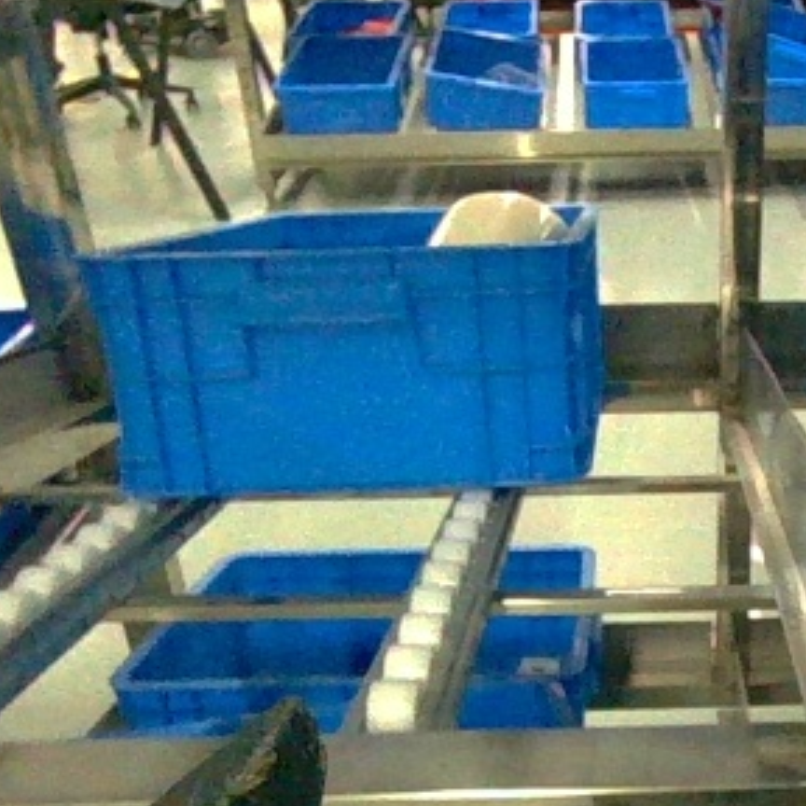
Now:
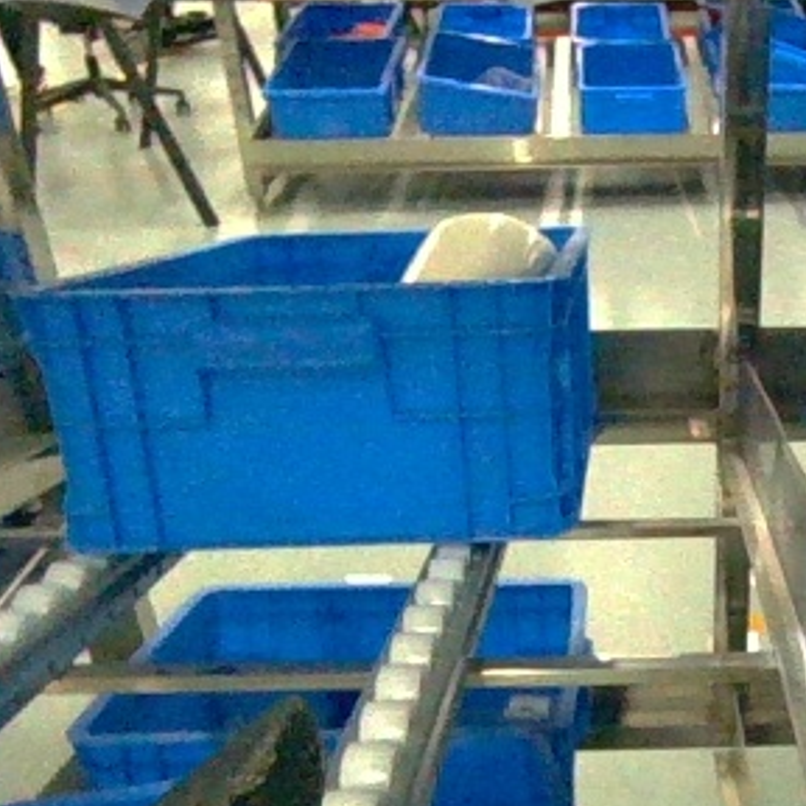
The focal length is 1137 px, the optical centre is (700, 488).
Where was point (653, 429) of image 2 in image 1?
[658, 398]
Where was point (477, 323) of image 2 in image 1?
[498, 283]
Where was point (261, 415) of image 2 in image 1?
[300, 369]
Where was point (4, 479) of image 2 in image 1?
[49, 443]
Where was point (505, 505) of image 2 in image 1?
[523, 451]
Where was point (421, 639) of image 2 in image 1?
[449, 566]
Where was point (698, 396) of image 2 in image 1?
[700, 367]
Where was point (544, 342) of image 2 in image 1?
[559, 302]
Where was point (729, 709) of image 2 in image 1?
[731, 671]
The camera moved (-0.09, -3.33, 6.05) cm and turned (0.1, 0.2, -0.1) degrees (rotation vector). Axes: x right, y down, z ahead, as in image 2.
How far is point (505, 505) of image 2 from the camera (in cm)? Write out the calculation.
Same point in image 1: (523, 451)
Lens distortion: small
Without the rotation = (523, 451) rotated by (-0.1, -0.2, 0.1) degrees = (519, 453)
Parallax in y = 453 − 505 = -52 px
Pixels from centre = 453 − 488 = -35 px
Depth = (focal length × move down − pixels from centre × move ahead) ÷ parallax = (1137 × (-3.33) − (-35) × 6.05) ÷ (-52) = (-3786.21 − (-211.75)) ÷ (-52) = -3574.46 ÷ (-52) = 68.7 cm
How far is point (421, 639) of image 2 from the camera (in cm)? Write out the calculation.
Same point in image 1: (449, 566)
Lens distortion: small
Without the rotation = (449, 566) rotated by (-0.1, -0.2, 0.1) degrees = (445, 568)
Parallax in y = 568 − 639 = -71 px
Pixels from centre = 568 − 488 = 80 px
Depth = (focal length × move down − pixels from centre × move ahead) ÷ parallax = (1137 × (-3.33) − 80 × 6.05) ÷ (-71) = (-3786.21 − 484) ÷ (-71) = -4270.21 ÷ (-71) = 60.1 cm
